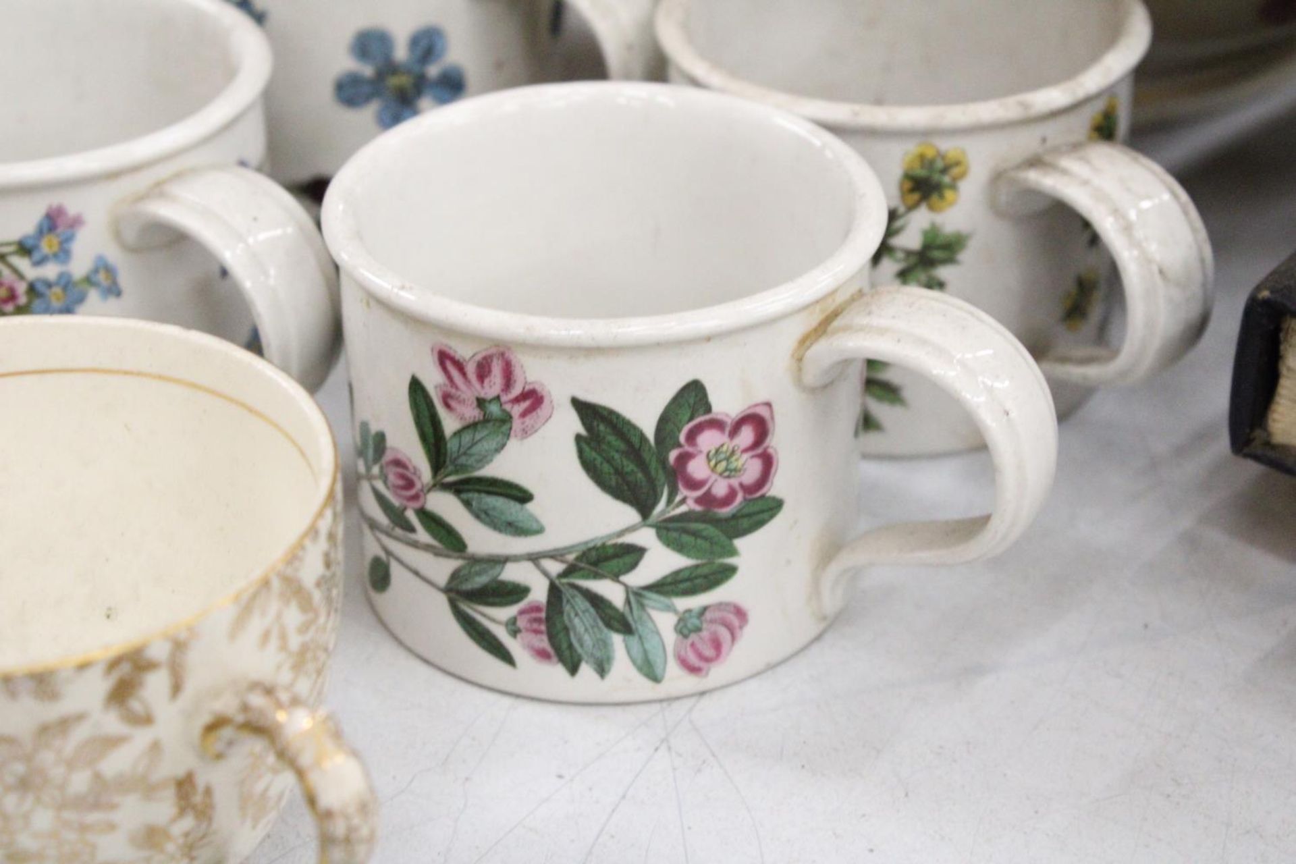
Prompt: Do you know how wide the white ceramic cup @ (635, 389) is? I need it in inches. Round it.
Response: 4

Prompt: I want to know how far the white ceramic cup @ (635, 389) is from the camera. I need it in inches. Round it.
Response: 14

